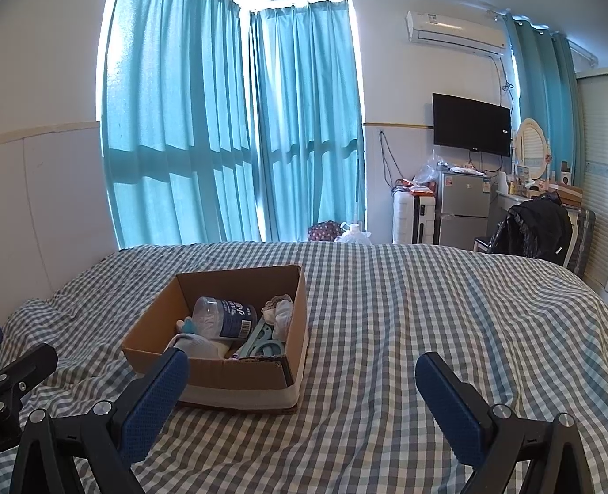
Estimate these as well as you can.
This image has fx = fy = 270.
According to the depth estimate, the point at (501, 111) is 1.63 m from the camera.
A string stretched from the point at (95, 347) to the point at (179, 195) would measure 1.09 m.
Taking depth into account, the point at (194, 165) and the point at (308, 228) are 1.32 m apart.
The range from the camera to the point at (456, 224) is 1.75 m.
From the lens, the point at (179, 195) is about 1.32 m away.
